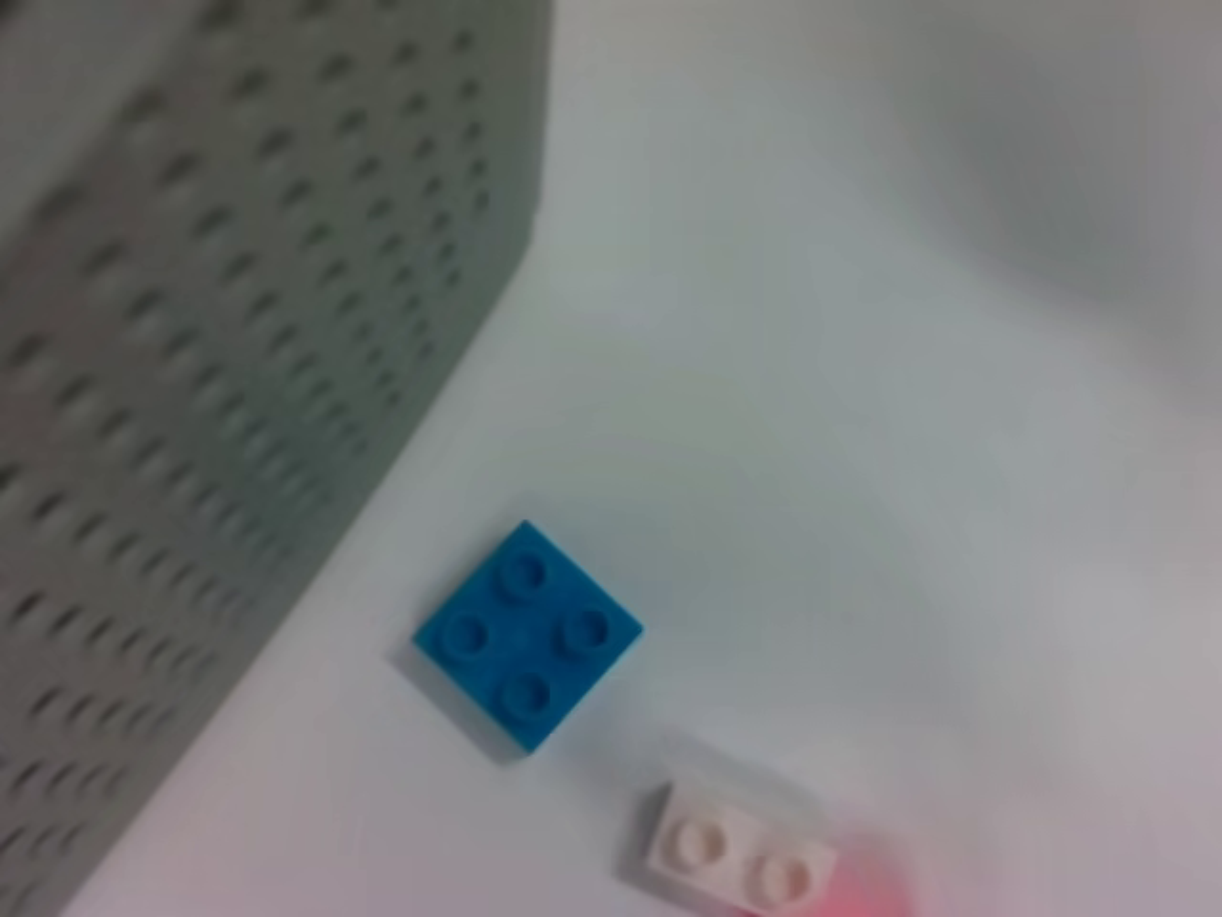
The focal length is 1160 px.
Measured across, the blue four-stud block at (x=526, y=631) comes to three centimetres.
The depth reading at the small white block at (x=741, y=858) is twenty-one centimetres.
